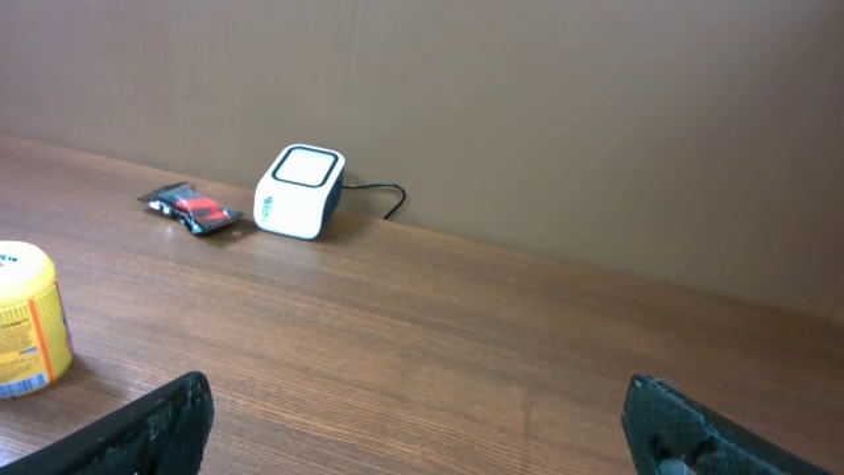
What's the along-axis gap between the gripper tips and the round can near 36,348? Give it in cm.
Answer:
14.8 cm
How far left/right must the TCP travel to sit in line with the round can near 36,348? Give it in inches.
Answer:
Left 9.9 in
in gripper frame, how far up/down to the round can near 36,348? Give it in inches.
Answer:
Down 4.4 in
